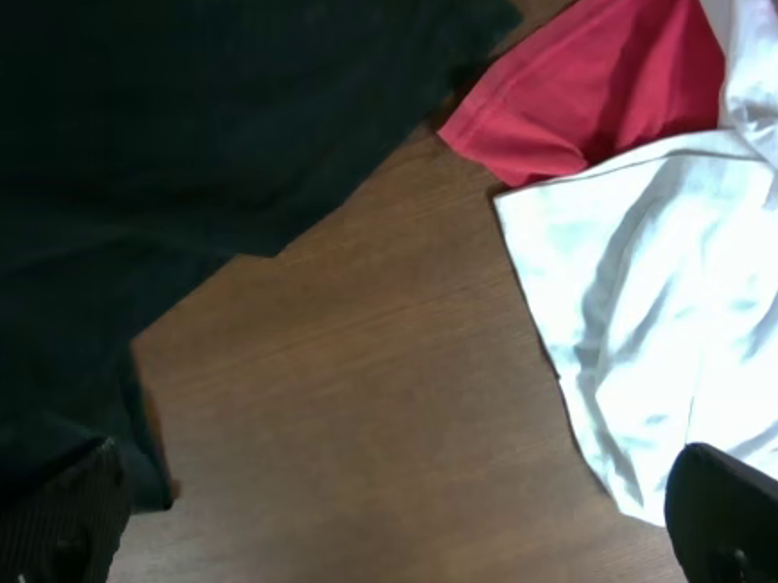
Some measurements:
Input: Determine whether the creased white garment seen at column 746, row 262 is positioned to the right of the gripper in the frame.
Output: Yes.
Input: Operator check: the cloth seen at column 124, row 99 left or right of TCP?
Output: Going by the photo, left.
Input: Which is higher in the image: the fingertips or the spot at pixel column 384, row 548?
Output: In the image, the fingertips appear higher than the spot at pixel column 384, row 548.
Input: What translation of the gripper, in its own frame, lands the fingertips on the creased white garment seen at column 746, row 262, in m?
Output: Go 0.177 m to the right, 0.053 m down and 0.196 m forward.
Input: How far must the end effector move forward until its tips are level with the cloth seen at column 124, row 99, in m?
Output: The cloth seen at column 124, row 99: 0.248 m.
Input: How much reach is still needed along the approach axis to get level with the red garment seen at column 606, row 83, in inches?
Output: 9.2 in or so.
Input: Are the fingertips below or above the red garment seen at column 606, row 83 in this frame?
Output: The fingertips appear below the red garment seen at column 606, row 83 in the frame.
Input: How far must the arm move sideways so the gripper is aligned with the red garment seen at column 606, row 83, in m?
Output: It comes to 0.105 m to the right.
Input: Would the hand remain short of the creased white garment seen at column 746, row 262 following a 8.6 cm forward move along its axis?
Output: Yes.
